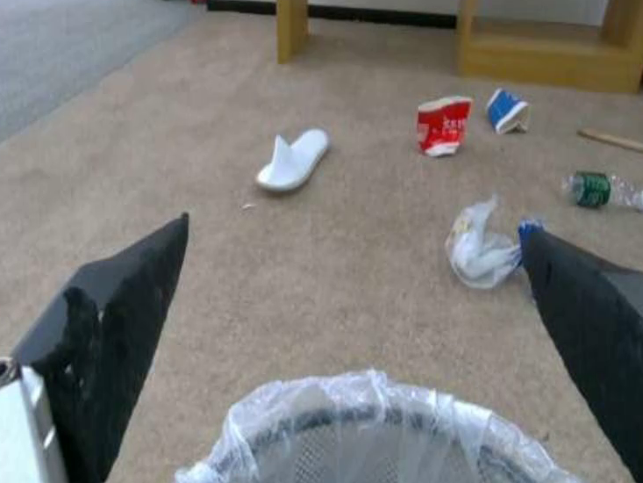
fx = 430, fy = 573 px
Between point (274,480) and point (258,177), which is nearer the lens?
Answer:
point (274,480)
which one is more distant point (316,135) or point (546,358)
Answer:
point (316,135)
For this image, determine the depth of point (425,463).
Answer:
23 centimeters
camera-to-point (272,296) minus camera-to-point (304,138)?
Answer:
-35 centimeters
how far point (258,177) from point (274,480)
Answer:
76 centimeters
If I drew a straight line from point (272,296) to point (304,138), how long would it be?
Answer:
44 centimeters
